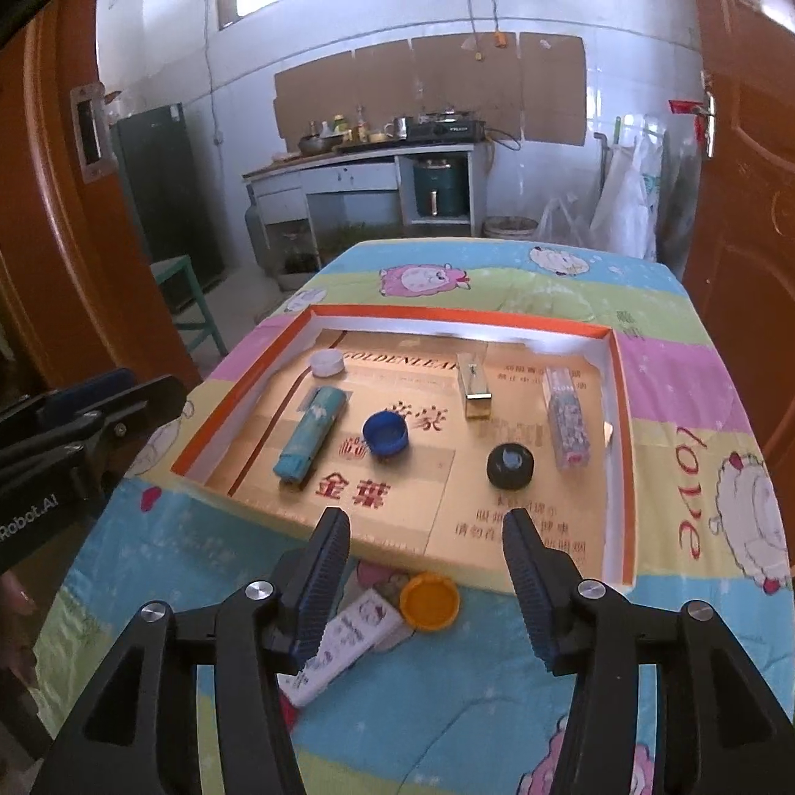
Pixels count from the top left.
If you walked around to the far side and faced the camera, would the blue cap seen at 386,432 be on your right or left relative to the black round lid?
right
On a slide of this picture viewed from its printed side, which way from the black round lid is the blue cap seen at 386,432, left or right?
left
